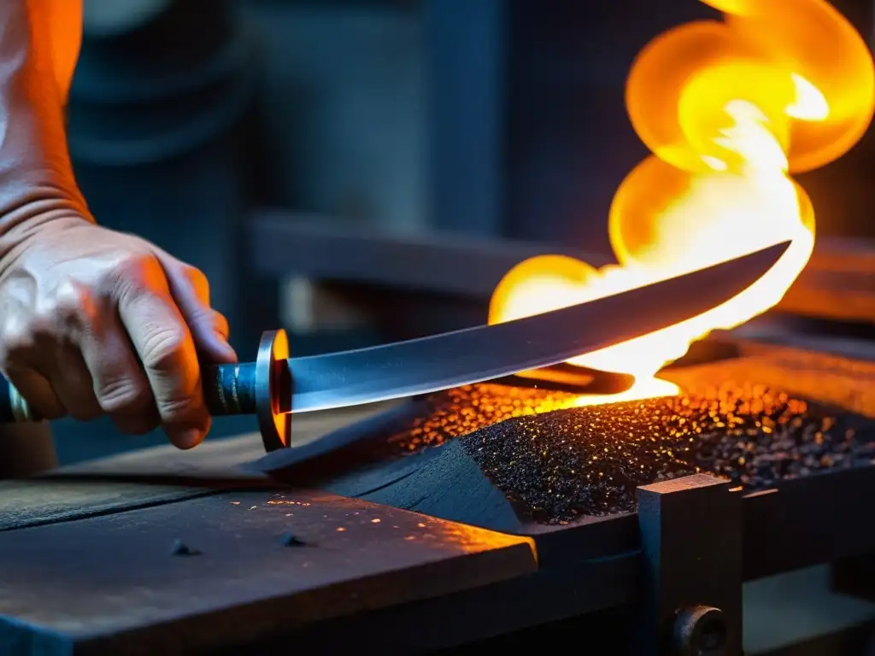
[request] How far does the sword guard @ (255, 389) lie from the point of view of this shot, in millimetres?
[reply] 1075 millimetres
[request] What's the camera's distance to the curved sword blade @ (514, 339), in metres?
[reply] 1.067 metres
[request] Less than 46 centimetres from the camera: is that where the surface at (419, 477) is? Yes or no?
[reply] no
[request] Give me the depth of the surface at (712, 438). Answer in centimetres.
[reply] 110.0 centimetres
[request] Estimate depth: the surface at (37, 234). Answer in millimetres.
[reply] 1160 millimetres
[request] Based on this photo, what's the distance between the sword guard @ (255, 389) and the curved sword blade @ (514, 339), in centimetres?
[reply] 13.9 centimetres
